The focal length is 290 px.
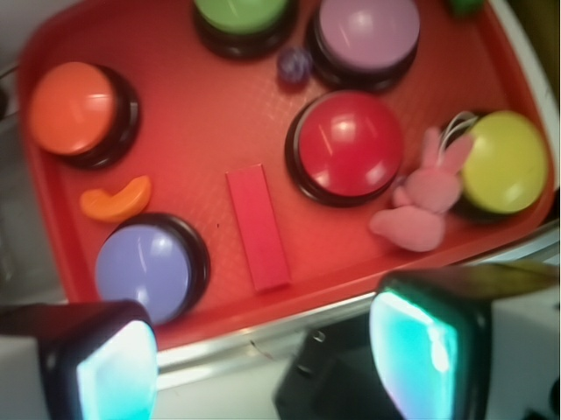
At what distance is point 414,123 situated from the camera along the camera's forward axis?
222 millimetres

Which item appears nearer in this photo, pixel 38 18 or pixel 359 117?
pixel 359 117

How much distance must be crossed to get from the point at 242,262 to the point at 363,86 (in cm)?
16.3

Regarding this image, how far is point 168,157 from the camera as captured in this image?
233 mm

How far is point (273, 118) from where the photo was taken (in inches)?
9.01

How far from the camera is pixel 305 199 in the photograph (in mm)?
228

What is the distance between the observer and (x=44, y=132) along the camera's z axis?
0.208 m

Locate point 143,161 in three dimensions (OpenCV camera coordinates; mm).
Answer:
(-101, -43, 234)

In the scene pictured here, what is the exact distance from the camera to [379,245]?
22.5cm

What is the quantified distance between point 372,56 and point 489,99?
116 mm

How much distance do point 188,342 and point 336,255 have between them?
13.5 centimetres

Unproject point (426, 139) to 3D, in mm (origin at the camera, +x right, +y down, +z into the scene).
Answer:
(108, -51, 191)

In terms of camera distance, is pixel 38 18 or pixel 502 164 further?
pixel 38 18

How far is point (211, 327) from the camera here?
0.723 ft

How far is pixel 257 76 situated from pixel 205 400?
0.267 m

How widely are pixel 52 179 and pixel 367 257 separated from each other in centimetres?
26.5

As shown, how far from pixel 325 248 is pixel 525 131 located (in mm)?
167

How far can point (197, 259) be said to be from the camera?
215mm

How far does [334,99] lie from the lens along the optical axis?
0.195 m

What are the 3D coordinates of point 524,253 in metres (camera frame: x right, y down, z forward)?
(0.201, 0.031, 0.208)
